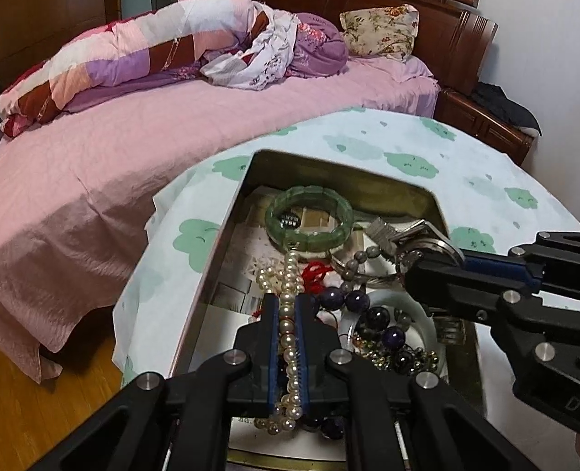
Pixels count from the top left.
Operator: Report the depth value at pixel (270, 215). Give it in m. Answer in a sentence.
Robot: The distance between the camera and pixel (270, 215) comes out to 0.193 metres.
Operator: Given pixel (234, 439) and pixel (443, 118), return the one farther from the camera. Answer in a sentence.
Robot: Given pixel (234, 439) and pixel (443, 118), the farther one from the lens is pixel (443, 118).
Operator: Which of these is closer to the viewer: pixel (329, 186) or pixel (78, 177)? Answer in a sentence.
Robot: Measured from the camera, the closer of pixel (329, 186) and pixel (78, 177) is pixel (329, 186).
Operator: what is distance of pixel (262, 328) to the camera
Give it in m. Answer in a sentence.
Robot: Along the camera's viewing axis, pixel (262, 328) is 0.093 metres out.
Operator: From the viewpoint of this shot, is pixel (229, 145) under 1 metre away? Write 1 for yes and 0 for no.
Robot: 1
